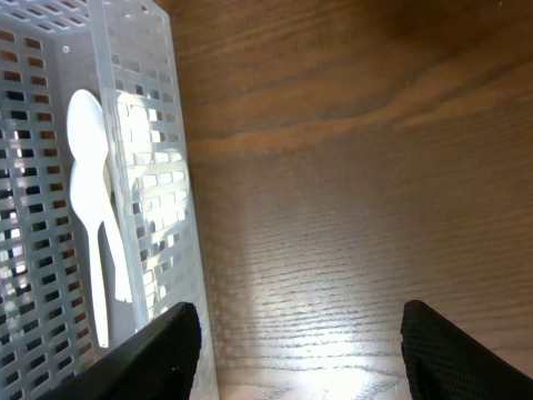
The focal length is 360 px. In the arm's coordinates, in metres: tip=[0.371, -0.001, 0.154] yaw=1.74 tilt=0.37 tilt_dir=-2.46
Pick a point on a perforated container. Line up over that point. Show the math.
Perforated container: pixel (32, 50)
Where the gripper would land: (338, 222)
Offset right in the picture ≈ -0.237 m
Offset up in the picture ≈ 0.128 m
Picture right, in the arm's axes = (cos(yaw), sin(yaw)) = (cos(1.74), sin(1.74)) = (-0.168, 0.986)
Picture up, in the arm's axes = (-sin(yaw), cos(yaw)) = (-0.986, -0.168)
Move = offset right × picture right + offset up × picture up = -0.237 × (-0.168, 0.986) + 0.128 × (-0.986, -0.168) = (-0.086, -0.255) m
Target = tip + move = (0.371, -0.001) + (-0.086, -0.255) = (0.285, -0.256) m
Distance to move = √((-0.086)² + (-0.255)²) = 0.269 m
Lined up before moving (within 0.02 m)? 0.269 ≥ 0.02, so no
